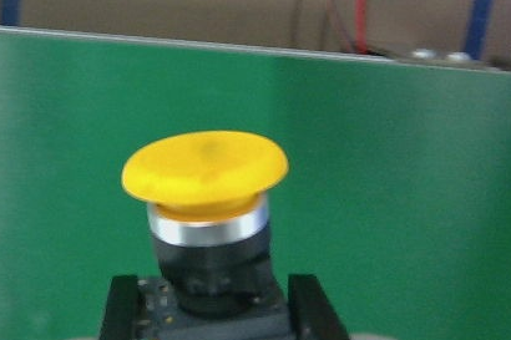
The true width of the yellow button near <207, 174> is 4 centimetres.
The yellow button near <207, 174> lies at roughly 14 centimetres from the camera.
